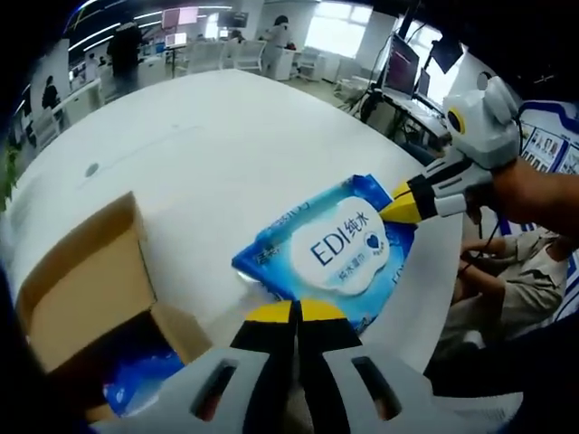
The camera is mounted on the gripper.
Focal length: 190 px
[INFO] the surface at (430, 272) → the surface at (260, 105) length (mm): 531
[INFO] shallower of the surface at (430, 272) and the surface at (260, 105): surface at (430, 272)
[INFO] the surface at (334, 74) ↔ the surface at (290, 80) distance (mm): 1101
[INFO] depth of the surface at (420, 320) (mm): 180
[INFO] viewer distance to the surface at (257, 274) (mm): 118
